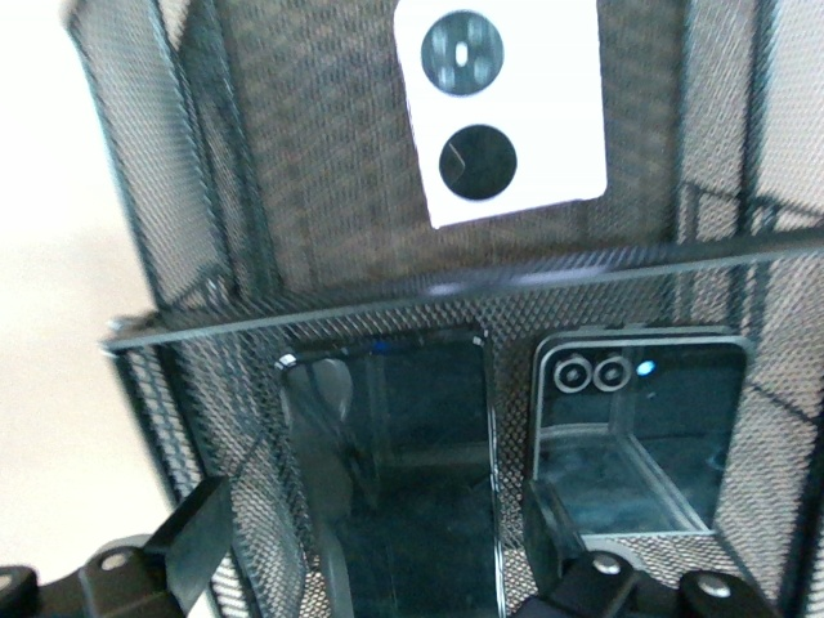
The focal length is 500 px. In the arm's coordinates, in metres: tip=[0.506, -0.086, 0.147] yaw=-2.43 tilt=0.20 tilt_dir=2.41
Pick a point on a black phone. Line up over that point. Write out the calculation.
Black phone: pixel (390, 415)
Spot straight below the gripper: (383, 448)
Offset right in the image ≈ 0.002 m
Offset up in the image ≈ 0.015 m
Image right, in the arm's axes = (cos(yaw), sin(yaw)) = (cos(-2.43), sin(-2.43)) = (-0.757, -0.653)
Image up, in the arm's axes = (-sin(yaw), cos(yaw)) = (0.653, -0.757)
Move = offset right * image right + offset up * image up = 0.002 * (-0.757, -0.653) + 0.015 * (0.653, -0.757) = (0.008, -0.013) m
Goal = tip + move = (0.506, -0.086) + (0.008, -0.013) = (0.514, -0.099) m
Distance to move = sqrt(0.008^2 + (-0.013)^2) = 0.015 m
Lined up before the move (within 0.02 m)? 0.015 < 0.02, so yes
